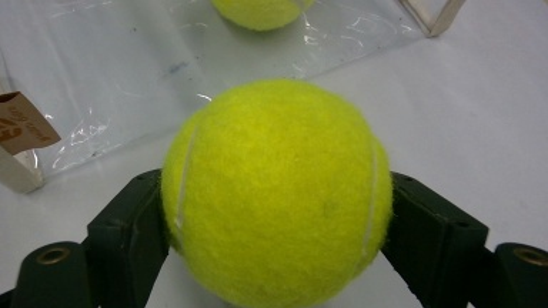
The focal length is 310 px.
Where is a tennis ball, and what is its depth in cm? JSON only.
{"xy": [277, 191], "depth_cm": 6.5}
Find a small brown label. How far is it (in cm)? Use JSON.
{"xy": [4, 114], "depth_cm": 9.9}
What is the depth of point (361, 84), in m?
0.175
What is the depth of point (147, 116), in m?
0.159
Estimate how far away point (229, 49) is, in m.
0.178
